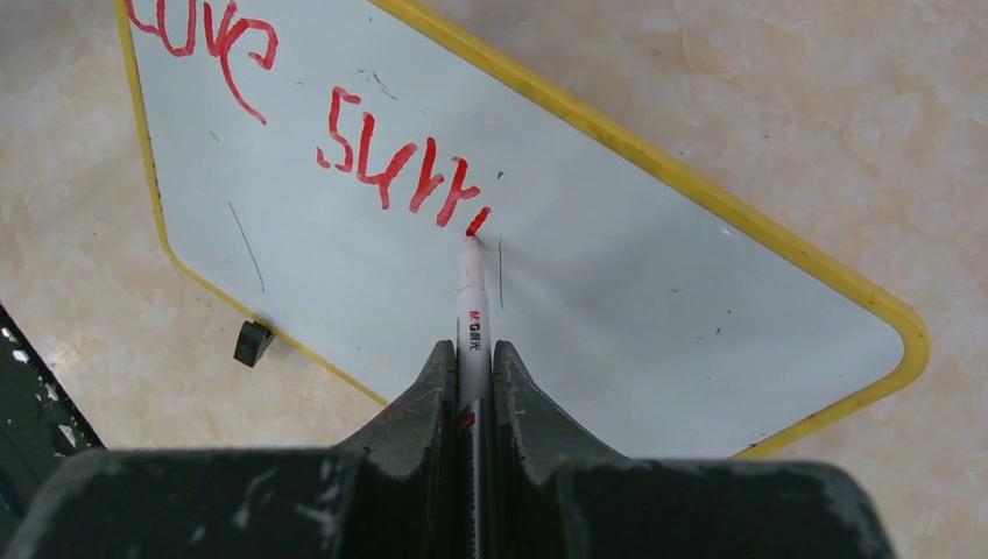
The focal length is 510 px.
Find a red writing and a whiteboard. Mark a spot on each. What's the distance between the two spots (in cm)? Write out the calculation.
Red writing: at (220, 40), depth ~ 18.1 cm
Whiteboard: at (691, 340), depth ~ 17.8 cm
Offset across the image ~ 20.1 cm
Depth offset = 18.1 - 17.8 = 0.3 cm
Total distance = sqrt(offset across the image**2 + depth offset**2) = sqrt(20.1**2 + 0.3**2) = 20.1 cm
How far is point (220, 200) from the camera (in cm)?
24.2
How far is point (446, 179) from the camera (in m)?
0.180
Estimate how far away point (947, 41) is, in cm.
31.4
